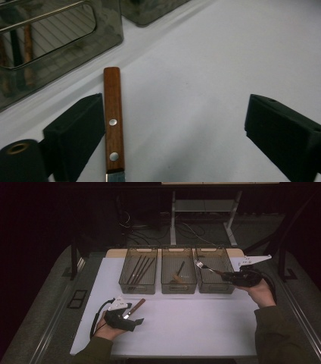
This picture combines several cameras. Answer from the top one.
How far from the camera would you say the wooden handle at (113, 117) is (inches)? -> That's 5.4 inches.
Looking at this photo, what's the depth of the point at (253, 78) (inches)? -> 7.4 inches, roughly.
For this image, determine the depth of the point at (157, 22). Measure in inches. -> About 9.3 inches.
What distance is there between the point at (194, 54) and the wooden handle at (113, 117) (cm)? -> Straight line: 12.6 centimeters.
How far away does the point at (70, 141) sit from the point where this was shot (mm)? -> It's roughly 62 millimeters from the lens.
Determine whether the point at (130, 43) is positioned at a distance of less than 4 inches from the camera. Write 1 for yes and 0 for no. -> 0
